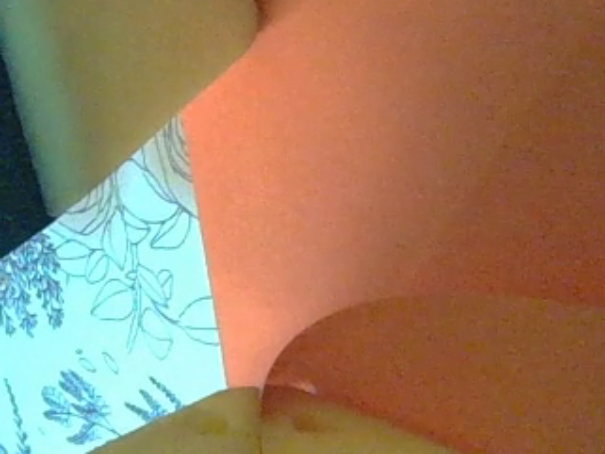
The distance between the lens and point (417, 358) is 3.8 in.
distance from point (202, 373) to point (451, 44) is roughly 3.0 in
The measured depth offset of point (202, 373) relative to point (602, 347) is 2.0 in.
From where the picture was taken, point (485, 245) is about 3.4 in away.
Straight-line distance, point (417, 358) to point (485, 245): 0.7 in.
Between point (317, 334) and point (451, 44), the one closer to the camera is point (451, 44).
